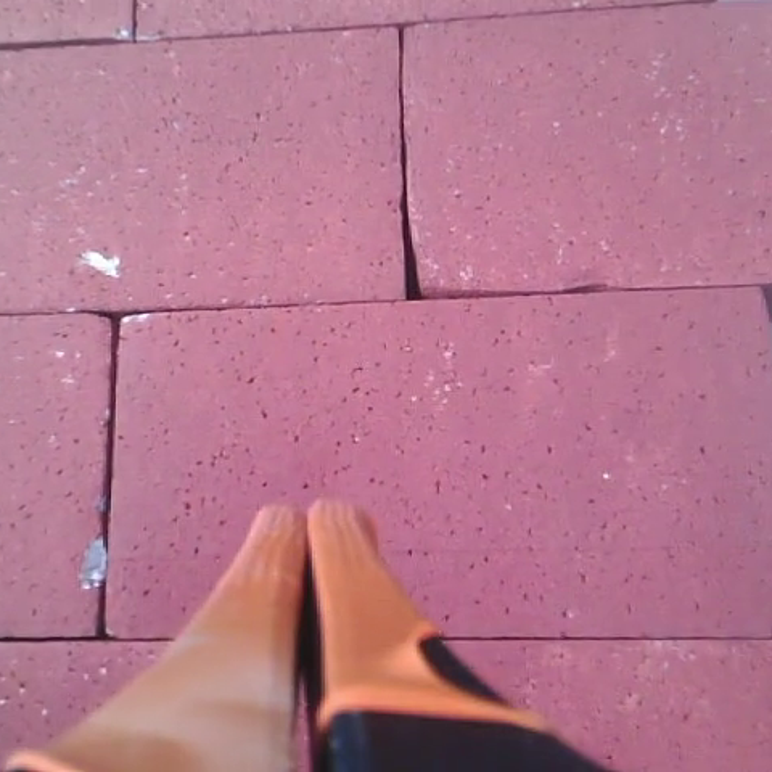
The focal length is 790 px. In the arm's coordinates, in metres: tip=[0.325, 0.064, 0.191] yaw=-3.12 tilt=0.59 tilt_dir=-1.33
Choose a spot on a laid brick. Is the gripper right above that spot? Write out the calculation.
Laid brick: at (568, 462)
Where the gripper would land: (366, 543)
Offset right in the picture ≈ 0.071 m
Offset up in the picture ≈ 0.028 m
Picture right, in the arm's axes = (cos(yaw), sin(yaw)) = (cos(-3.12), sin(-3.12)) = (-1.000, -0.022)
Picture up, in the arm's axes = (-sin(yaw), cos(yaw)) = (0.022, -1.000)
Move = offset right × picture right + offset up × picture up = 0.071 × (-1.000, -0.022) + 0.028 × (0.022, -1.000) = (-0.070, -0.030) m
Target = tip + move = (0.325, 0.064) + (-0.070, -0.030) = (0.255, 0.034) m
Distance to move = √((-0.070)² + (-0.030)²) = 0.076 m
Lined up (within 0.02 m)? 0.076 ≥ 0.02, so no
